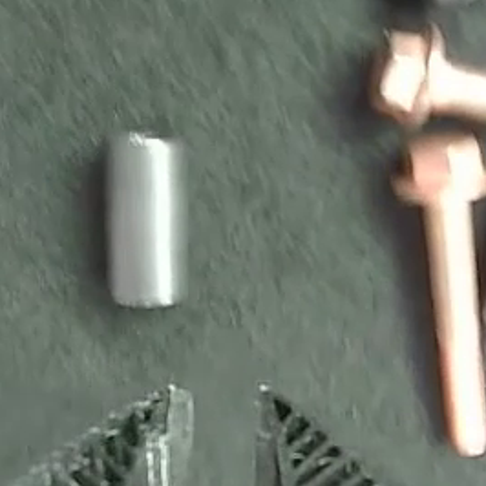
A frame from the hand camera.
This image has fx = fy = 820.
width (the lone dark sleeve at pixel [147, 218]): 1.7 cm
the lone dark sleeve at pixel [147, 218] major axis length: 3.7 cm
the lone dark sleeve at pixel [147, 218] observed depth: 17.4 cm
